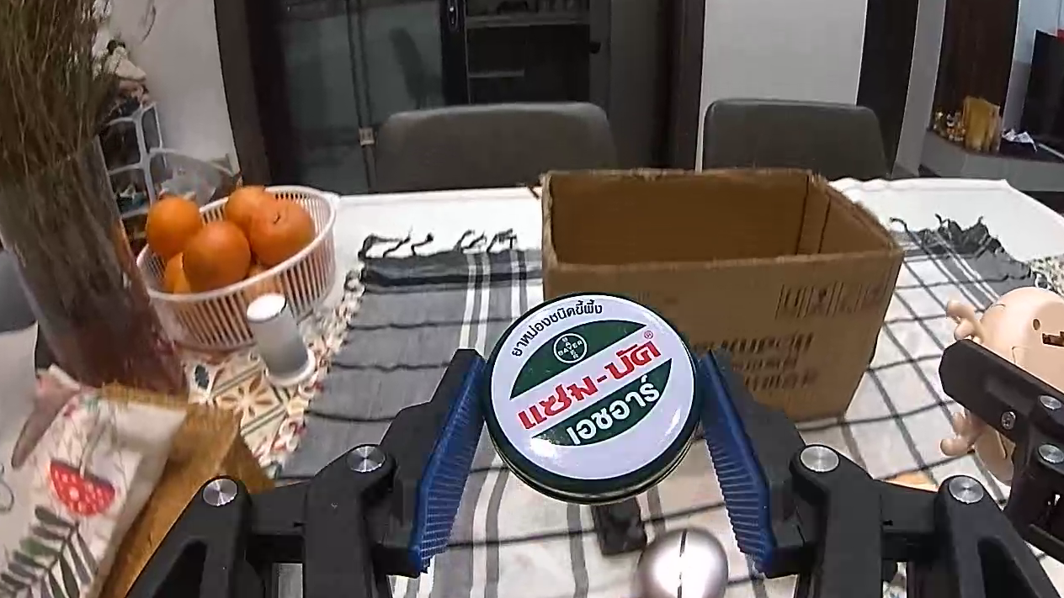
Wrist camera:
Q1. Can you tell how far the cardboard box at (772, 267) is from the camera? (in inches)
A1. 11.1 inches

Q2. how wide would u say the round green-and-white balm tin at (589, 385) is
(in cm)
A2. 4.6 centimeters

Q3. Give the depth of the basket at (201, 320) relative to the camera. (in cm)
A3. 38.3 centimeters

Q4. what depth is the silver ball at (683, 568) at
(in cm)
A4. 23.3 centimeters

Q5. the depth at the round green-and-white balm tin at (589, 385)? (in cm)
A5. 10.7 centimeters

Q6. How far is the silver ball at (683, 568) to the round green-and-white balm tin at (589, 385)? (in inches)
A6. 7.9 inches

